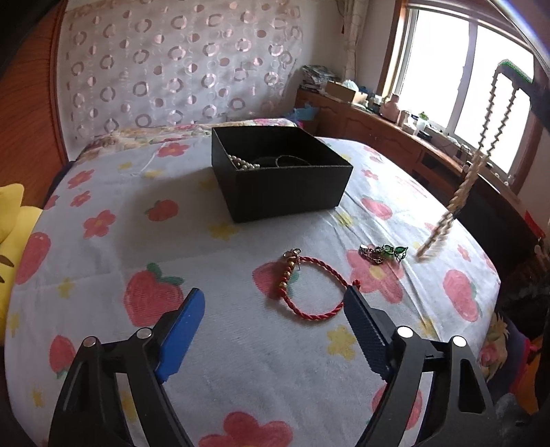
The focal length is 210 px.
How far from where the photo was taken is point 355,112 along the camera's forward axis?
1.39 meters

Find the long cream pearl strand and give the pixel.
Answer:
(481,161)

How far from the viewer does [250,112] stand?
6.228 ft

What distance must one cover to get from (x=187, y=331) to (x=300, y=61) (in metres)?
2.44

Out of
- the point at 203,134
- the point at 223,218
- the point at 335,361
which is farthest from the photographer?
the point at 203,134

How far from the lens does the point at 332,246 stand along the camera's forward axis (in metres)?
0.20

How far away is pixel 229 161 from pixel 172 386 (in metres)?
0.17

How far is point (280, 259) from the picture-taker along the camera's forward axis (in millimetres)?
176

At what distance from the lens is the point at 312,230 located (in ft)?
0.69

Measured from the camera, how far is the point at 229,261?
0.547 ft

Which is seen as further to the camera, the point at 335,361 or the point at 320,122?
the point at 320,122

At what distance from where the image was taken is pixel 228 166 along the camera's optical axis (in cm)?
17.9

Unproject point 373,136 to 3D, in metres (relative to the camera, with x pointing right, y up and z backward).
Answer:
(0.734, 0.722, -1.330)

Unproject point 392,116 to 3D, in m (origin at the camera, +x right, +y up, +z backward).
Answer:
(0.954, 0.946, -1.320)

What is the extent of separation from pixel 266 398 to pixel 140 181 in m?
0.27

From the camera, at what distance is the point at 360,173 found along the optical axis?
335mm

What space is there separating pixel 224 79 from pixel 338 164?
1.98 metres

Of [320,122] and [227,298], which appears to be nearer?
[227,298]
